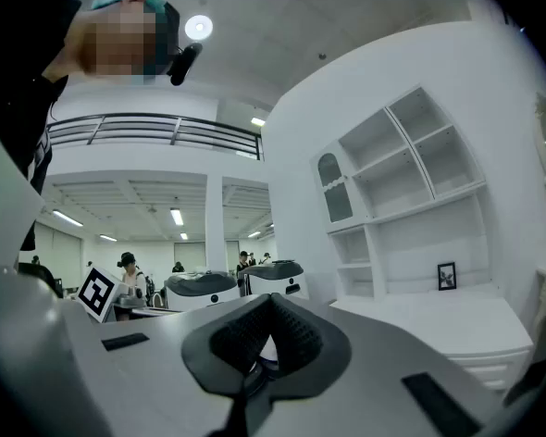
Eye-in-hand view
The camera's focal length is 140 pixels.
Operator: Estimate the camera's range to pixel <240, 115>.
Robot: 362 cm
Operator: So how far away from us is pixel <194, 255> in this picture?
Robot: 481 cm
Operator: Would you say pixel <181, 161> or pixel <153, 274> is farther from the camera?
Robot: pixel <153, 274>
